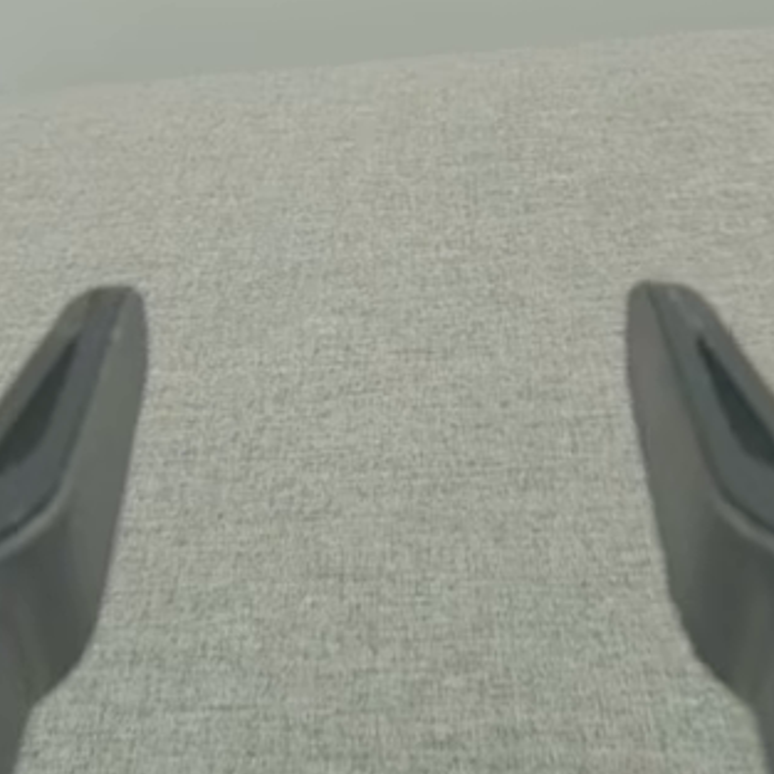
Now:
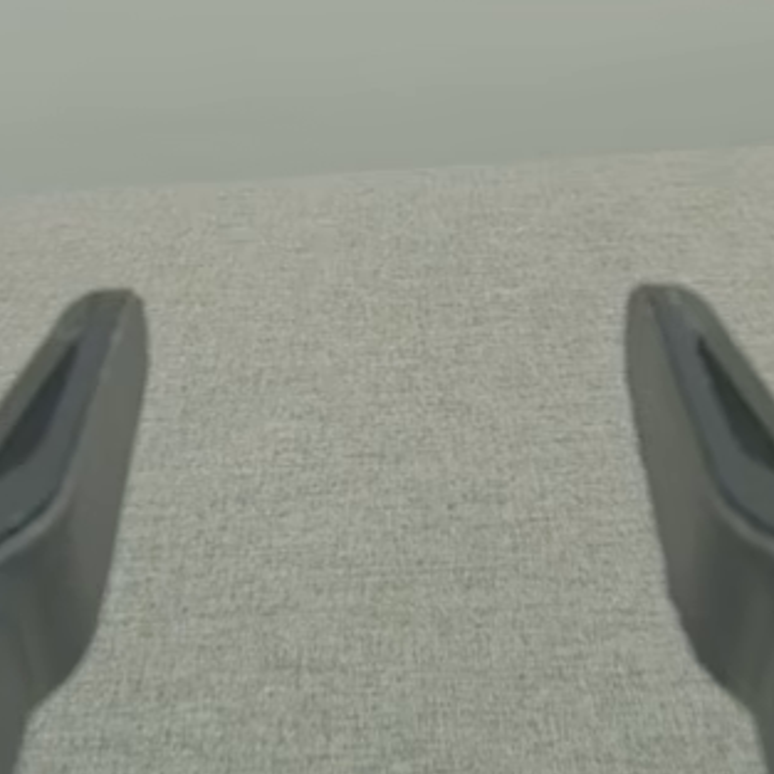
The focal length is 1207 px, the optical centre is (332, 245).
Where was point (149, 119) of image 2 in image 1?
[184, 14]
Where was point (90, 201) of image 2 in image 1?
[120, 95]
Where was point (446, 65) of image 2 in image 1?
out of view
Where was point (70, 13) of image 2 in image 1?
out of view
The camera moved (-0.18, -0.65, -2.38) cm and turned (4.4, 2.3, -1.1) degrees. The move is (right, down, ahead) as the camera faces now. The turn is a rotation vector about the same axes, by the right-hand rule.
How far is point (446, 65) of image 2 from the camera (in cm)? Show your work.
Match in image 1: out of view, so can't triangulate
Depth by eye: about 72.6 cm
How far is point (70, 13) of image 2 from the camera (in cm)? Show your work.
Match in image 1: out of view, so can't triangulate
Depth by eye: about 72.7 cm
